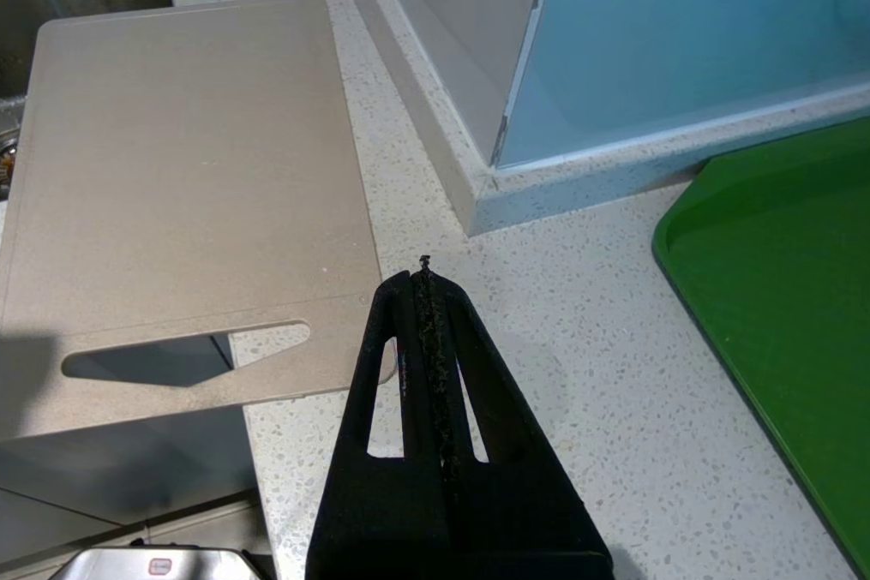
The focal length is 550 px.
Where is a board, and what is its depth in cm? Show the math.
Location: (184, 205)
Edges: (2, 234), (364, 187)
Span in pixels = √((364 - 2)² + (234 - 187)²) = 365 px
Actual span ≈ 24.9 cm
Distance from the camera = focal length · actual span / span in pixels = 550 · 24.9 / 365 = 37.5 cm
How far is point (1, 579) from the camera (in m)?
1.085
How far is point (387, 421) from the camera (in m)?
0.301
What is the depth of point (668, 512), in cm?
28.3
